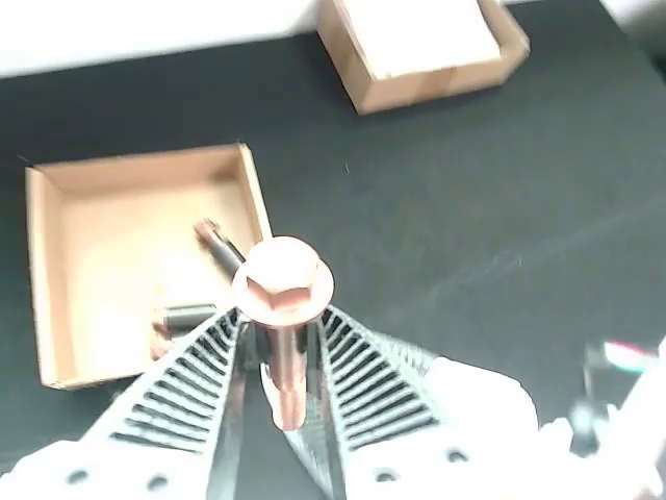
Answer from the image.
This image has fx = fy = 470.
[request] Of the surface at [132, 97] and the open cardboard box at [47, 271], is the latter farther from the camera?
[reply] no
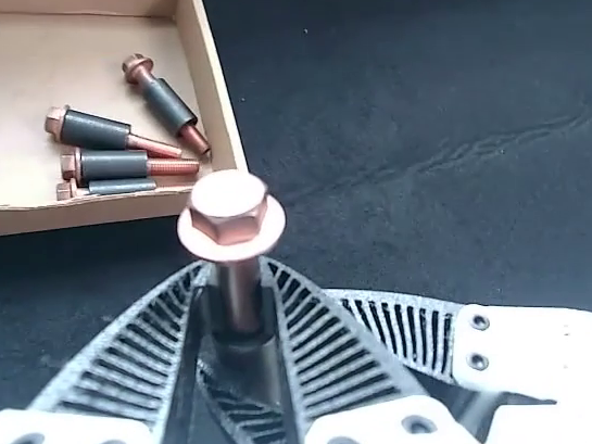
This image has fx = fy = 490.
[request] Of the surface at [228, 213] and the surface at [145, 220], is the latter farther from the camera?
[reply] yes
